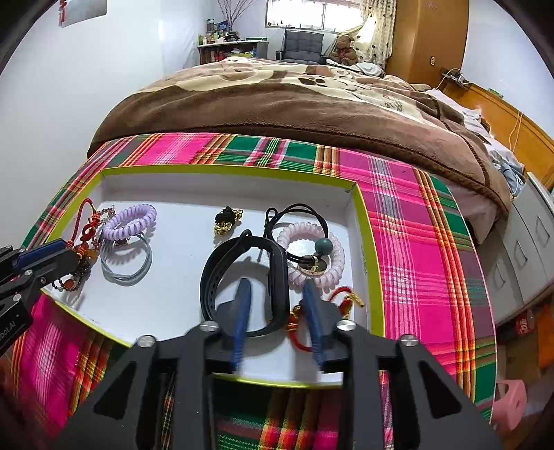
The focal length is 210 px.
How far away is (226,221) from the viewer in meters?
0.160

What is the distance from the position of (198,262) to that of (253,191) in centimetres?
7.7

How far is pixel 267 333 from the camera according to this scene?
0.369 ft

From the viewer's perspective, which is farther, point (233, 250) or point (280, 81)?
point (280, 81)

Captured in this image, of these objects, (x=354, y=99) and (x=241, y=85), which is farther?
(x=354, y=99)

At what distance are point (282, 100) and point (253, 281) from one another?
0.601 m

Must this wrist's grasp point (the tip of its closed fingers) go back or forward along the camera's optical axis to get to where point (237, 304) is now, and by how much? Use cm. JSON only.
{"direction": "back", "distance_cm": 3.3}

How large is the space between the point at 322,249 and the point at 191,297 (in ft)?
0.320

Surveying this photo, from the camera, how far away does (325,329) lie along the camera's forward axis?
0.077 m

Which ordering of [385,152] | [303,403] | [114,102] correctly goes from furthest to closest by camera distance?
[114,102] → [385,152] → [303,403]

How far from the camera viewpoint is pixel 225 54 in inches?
70.70

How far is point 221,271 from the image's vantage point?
0.442ft

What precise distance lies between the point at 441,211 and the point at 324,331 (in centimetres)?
23.2

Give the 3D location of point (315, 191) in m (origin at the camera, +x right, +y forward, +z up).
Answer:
(0.034, 0.178, 0.035)

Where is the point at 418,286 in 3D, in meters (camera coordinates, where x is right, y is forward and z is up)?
(0.118, 0.144, -0.045)

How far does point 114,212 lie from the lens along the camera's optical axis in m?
0.173

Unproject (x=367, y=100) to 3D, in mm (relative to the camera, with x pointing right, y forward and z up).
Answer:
(374, 685, 534)

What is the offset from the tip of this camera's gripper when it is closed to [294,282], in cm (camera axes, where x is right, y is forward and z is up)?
(1.2, 1.2, 0.3)

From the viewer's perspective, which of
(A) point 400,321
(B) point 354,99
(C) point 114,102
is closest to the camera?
(A) point 400,321

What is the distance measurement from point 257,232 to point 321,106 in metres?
0.563

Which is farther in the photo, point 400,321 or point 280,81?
point 280,81

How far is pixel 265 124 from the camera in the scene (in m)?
0.513

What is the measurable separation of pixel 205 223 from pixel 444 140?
78.6 centimetres

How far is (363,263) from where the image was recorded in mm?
134

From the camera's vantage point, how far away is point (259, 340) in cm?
11.8

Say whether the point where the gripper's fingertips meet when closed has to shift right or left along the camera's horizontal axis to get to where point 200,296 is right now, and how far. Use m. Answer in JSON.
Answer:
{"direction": "left", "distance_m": 0.048}

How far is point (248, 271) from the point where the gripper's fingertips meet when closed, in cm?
2.8
